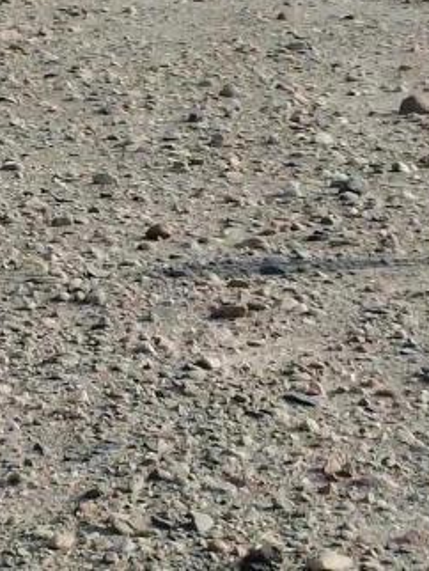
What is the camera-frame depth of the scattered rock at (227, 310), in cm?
1257.0
